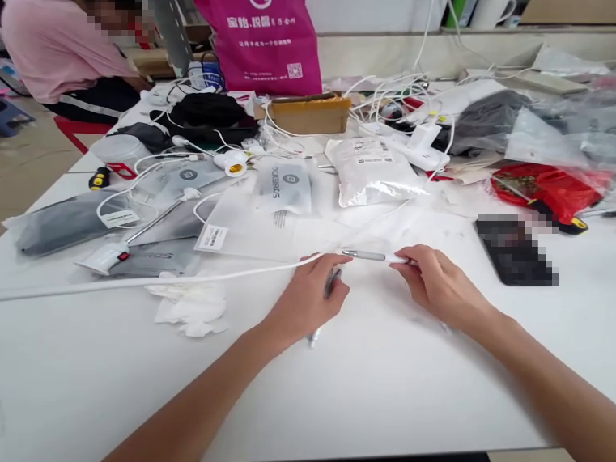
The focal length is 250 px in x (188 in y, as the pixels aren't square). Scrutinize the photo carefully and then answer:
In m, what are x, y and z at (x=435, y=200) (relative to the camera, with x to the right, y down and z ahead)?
(0.256, -0.080, 0.480)

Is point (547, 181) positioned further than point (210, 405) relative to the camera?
Yes

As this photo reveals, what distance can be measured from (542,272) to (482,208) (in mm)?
183

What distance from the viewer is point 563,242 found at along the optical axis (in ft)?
1.24

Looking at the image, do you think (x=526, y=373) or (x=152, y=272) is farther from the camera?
(x=152, y=272)

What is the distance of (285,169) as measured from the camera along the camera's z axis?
507 millimetres

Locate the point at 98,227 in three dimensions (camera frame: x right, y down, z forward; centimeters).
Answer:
(-35.1, -0.6, 47.9)

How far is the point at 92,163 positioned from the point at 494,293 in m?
0.88

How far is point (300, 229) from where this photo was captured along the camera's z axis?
452 millimetres

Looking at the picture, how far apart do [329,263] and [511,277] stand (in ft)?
0.97

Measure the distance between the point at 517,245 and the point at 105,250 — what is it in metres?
0.64

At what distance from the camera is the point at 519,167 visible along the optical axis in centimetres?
47.2

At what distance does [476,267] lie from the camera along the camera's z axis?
14.95 inches

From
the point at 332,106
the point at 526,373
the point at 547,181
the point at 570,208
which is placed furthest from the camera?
the point at 332,106

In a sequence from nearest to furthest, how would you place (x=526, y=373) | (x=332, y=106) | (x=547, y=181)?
1. (x=526, y=373)
2. (x=547, y=181)
3. (x=332, y=106)

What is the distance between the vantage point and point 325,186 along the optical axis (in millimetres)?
515

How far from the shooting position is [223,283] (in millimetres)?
391

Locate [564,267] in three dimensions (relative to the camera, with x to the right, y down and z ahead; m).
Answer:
(0.409, 0.077, 0.353)

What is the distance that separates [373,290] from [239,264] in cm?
21.9

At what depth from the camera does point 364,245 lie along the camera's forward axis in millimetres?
414

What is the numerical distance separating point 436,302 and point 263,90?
890mm

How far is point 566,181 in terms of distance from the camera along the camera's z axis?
1.325 feet
